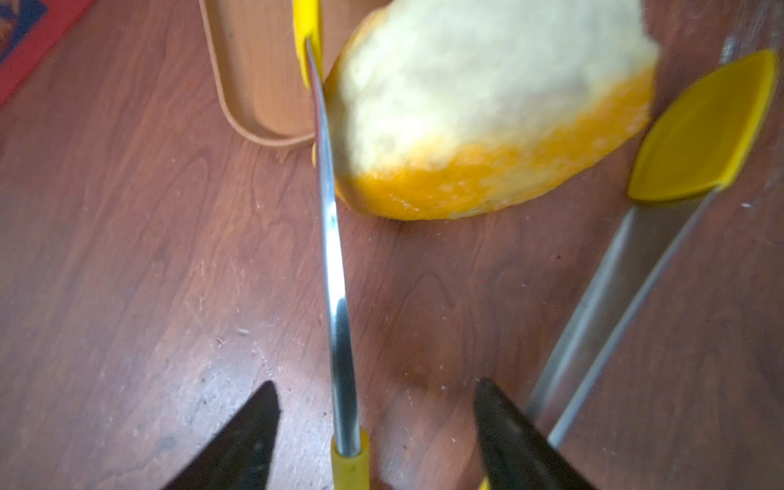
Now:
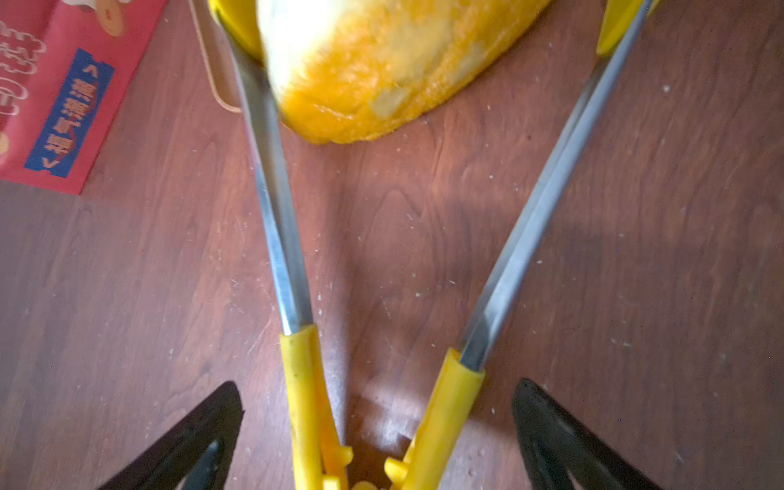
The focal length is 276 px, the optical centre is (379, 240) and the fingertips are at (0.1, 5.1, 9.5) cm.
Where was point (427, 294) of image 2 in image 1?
[452, 388]
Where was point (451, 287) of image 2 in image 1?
[476, 384]
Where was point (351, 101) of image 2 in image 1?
[433, 204]
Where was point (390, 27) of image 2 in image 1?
[511, 166]
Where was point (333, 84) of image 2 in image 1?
[427, 189]
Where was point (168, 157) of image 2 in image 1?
[128, 156]
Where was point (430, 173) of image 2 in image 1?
[468, 267]
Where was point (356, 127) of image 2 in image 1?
[416, 215]
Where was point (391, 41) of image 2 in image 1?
[505, 176]
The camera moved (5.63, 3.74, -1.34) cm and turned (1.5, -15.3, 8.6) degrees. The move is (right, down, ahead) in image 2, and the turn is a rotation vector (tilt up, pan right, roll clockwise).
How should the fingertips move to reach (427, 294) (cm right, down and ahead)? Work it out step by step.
Match in image 1: (452, 388)
Lens distortion: small
Without the rotation = (452, 388) rotated by (-1.5, 15.3, -8.6) degrees = (567, 397)
Shift in x = 567 - 427 = 140 px
Pixels from centre = 567 - 379 = 188 px
Depth = (focal length × move right - pixels from centre × move ahead) / shift = (276 × 5.63 - 188 × (-1.34)) / 140 = (1553.88 - (-251.92)) / 140 = 1805.8 / 140 = 12.9 cm
Right of the camera = (x - centre x) × depth / focal length = (427 - 379) × 12.9 / 276 = 2.2 cm
Down from the camera = (y - centre y) × depth / focal length = (294 - 240) × 12.9 / 276 = 2.5 cm
From the fingertips = (right, down, depth) - fingertips = (2.2, 2.5, 12.9) - (0.1, 5.1, 9.5) = (2.1, -2.6, 3.4) cm
Between the fingers? no
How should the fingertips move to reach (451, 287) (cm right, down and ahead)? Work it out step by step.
Match in image 1: (476, 384)
Lens distortion: small
Without the rotation = (476, 384) rotated by (-1.5, 15.3, -8.6) degrees = (599, 392)
Shift in x = 599 - 451 = 148 px
Pixels from centre = 599 - 379 = 220 px
Depth = (focal length × move right - pixels from centre × move ahead) / shift = (276 × 5.63 - 220 × (-1.34)) / 148 = (1553.88 - (-294.8)) / 148 = 1848.68 / 148 = 12.5 cm
Right of the camera = (x - centre x) × depth / focal length = (451 - 379) × 12.5 / 276 = 3.3 cm
Down from the camera = (y - centre y) × depth / focal length = (287 - 240) × 12.5 / 276 = 2.1 cm
From the fingertips = (right, down, depth) - fingertips = (3.3, 2.1, 12.5) - (0.1, 5.1, 9.5) = (3.2, -3.0, 3.0) cm
Between the fingers? no
